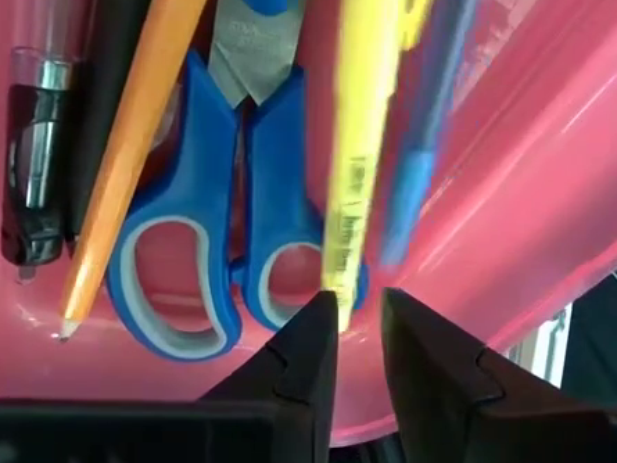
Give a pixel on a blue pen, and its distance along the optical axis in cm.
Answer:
(423, 143), 10.8 cm

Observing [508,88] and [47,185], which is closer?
[47,185]

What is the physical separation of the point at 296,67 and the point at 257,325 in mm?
89

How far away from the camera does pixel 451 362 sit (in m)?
0.07

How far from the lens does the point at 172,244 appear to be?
0.394 feet

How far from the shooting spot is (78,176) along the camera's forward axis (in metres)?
0.10

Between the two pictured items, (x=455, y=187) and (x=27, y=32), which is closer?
(x=27, y=32)

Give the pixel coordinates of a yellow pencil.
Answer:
(350, 130)

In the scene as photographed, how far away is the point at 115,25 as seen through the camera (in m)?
0.08

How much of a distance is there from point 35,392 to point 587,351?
1982 millimetres

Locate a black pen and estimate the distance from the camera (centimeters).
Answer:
(36, 158), 8.9 centimeters

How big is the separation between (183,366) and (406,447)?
3.64 inches

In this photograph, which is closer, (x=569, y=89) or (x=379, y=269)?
(x=569, y=89)

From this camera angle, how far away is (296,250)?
13.0 cm

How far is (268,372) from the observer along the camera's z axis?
6.5 centimetres

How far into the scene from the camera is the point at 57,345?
138mm

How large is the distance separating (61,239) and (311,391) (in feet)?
0.25

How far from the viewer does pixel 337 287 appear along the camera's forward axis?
0.11 meters

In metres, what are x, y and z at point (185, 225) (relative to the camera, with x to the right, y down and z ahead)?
(-0.031, -0.002, 0.113)

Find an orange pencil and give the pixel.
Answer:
(133, 130)

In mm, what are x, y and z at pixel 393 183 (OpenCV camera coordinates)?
(22, -12, 117)
